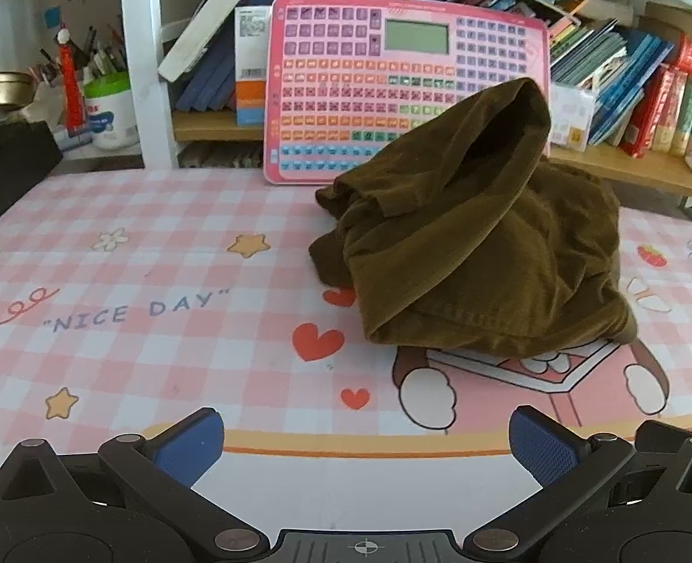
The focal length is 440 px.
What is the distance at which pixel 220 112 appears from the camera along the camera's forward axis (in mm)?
528

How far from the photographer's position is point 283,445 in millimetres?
221

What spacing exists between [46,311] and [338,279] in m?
0.237

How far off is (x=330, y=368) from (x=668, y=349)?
0.263 metres

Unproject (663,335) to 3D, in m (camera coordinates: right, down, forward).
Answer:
(0.256, 0.041, 0.288)

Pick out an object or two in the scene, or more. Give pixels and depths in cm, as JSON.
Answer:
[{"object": "pink checked desk mat", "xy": [143, 275], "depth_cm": 33.1}, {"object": "pink keyboard toy", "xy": [402, 86], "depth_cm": 42.7}, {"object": "crumpled brown corduroy garment", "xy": [479, 246], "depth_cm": 24.3}]

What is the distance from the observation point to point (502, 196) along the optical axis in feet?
0.711

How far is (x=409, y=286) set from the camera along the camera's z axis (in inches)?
8.97

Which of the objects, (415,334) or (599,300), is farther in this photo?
(599,300)

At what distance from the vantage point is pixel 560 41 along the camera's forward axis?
44.1 cm

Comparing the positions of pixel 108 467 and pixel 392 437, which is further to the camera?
pixel 392 437

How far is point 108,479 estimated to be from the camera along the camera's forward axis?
7.8 cm

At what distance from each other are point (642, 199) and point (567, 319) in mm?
416

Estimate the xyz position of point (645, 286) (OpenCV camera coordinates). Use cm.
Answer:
(27.5, 0.1, 34.0)

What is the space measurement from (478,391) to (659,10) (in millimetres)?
630

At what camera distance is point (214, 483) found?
7.92 inches

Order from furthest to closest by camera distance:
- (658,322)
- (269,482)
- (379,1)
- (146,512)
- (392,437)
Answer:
(379,1) > (658,322) > (392,437) > (269,482) > (146,512)

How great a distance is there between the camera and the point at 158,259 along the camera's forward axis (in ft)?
1.146
